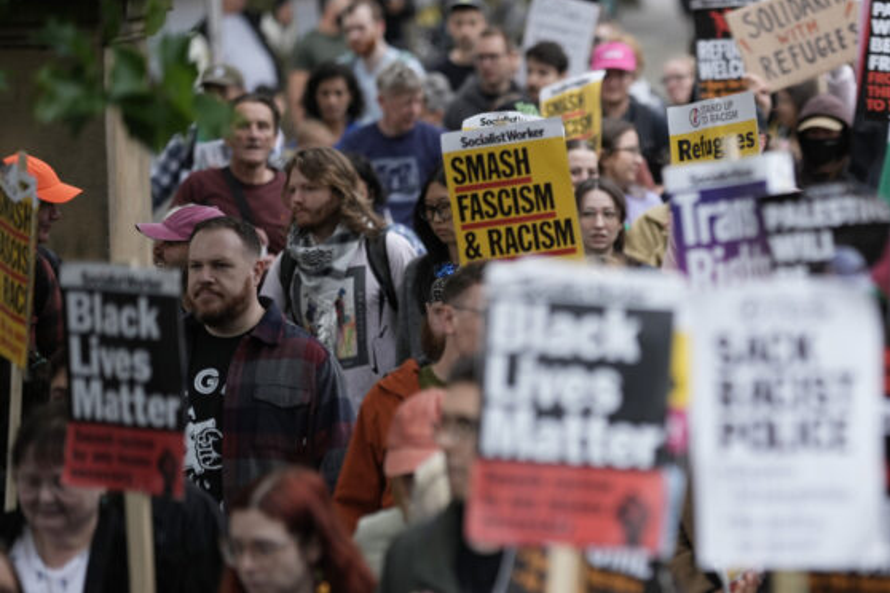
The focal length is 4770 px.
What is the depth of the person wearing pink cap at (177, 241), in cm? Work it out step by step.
Endpoints: (151, 245), (224, 212)
Real span ~ 30.2 cm
Apparent span = sqrt((224 - 151)**2 + (245 - 212)**2) = 80 px
Distance = focal length * real span / apparent span = 4770 * 30.2 / 80 = 1800.7 cm
